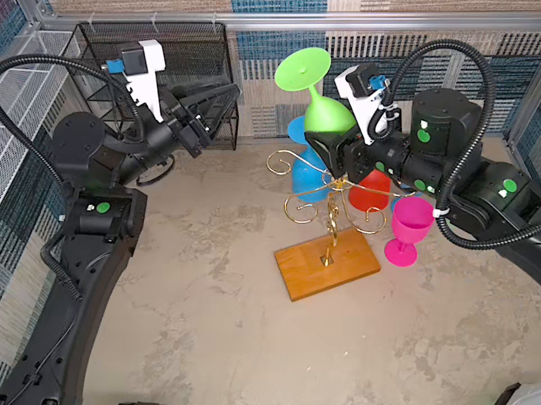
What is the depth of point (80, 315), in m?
0.44
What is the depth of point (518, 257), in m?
0.45
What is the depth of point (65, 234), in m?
0.49
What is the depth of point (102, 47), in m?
1.03
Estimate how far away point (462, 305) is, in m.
0.92
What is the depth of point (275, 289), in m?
0.94
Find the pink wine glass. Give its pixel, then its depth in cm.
(400, 252), 98.5 cm
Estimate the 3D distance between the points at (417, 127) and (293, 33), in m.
0.65
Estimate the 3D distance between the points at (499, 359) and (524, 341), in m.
0.07
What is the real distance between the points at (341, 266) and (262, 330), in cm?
22.1
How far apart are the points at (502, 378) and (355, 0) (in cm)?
83.7
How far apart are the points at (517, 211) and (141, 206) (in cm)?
43.0
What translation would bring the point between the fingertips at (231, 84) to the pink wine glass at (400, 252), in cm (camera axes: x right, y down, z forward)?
32.9, 29.5, 41.2
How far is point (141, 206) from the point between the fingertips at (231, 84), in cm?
19.8
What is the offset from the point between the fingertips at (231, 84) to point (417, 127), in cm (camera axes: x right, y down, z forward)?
21.4, 7.2, -11.8
